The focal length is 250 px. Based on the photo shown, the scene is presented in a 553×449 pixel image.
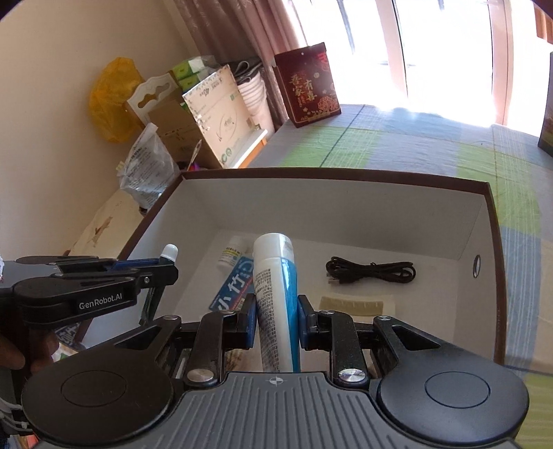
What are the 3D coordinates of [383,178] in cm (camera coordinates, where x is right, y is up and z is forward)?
(9.1, 4.9, 19.6)

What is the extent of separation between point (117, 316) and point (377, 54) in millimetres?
1637

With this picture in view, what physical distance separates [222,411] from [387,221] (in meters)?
0.229

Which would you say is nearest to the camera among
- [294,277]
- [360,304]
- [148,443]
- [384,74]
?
[148,443]

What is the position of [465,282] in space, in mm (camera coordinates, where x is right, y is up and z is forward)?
(182, -41, 193)

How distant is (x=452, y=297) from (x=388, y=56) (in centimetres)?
145.5

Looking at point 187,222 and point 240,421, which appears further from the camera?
point 187,222

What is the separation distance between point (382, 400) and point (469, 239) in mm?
220

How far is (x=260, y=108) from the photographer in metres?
1.303

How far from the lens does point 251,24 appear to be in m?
1.017

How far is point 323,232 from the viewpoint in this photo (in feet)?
0.953

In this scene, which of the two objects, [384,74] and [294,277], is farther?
[384,74]

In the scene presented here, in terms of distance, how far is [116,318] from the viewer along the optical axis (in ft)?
0.782

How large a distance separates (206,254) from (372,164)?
28.2 centimetres

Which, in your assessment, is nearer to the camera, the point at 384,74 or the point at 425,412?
the point at 425,412

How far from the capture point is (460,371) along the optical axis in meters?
0.049

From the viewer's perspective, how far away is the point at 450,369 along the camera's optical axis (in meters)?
0.051

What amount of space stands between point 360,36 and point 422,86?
0.462m

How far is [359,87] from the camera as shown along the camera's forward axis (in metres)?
1.375

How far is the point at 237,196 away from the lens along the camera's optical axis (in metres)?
0.295

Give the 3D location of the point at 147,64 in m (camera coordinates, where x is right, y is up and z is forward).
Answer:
(-0.819, 1.135, 1.247)

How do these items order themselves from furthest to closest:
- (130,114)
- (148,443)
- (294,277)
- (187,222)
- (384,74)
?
(384,74)
(130,114)
(187,222)
(294,277)
(148,443)

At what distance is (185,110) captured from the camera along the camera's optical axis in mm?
873
